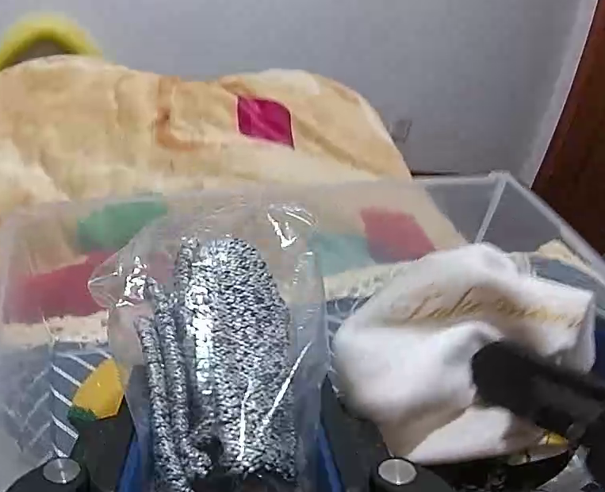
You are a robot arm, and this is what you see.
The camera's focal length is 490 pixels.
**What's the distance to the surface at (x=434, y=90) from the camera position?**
1.8 m

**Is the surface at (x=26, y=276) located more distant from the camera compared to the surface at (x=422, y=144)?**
Nope

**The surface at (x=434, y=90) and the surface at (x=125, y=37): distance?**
1.2 m

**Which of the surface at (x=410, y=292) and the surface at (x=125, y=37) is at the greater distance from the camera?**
The surface at (x=125, y=37)

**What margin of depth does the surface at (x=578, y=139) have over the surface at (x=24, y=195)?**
1.5 m

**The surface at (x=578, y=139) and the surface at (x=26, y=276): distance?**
2.4 m

